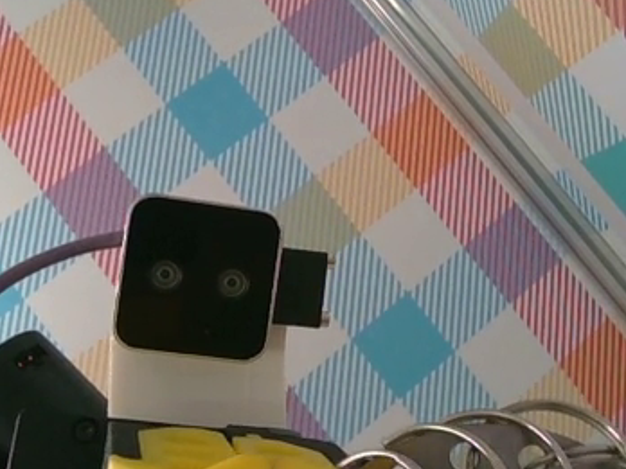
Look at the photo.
Compared with the spot at pixel (205, 329), the spot at pixel (621, 369) is farther from the lens by 67.4 centimeters.
From the lens, the spot at pixel (139, 256) is about 18.5 centimeters away.
The distance between the lens and the spot at pixel (441, 31) is 84.4 centimeters.
The depth of the spot at pixel (364, 76) is 86.9 centimeters.
The z-distance from the camera to the spot at pixel (150, 137) is 81.9 centimeters.
The scene depth at the spot at pixel (405, 338) is 82.9 centimeters.
The estimated distance from the spot at pixel (405, 338) to the spot at pixel (364, 76) is 32.0 centimeters.
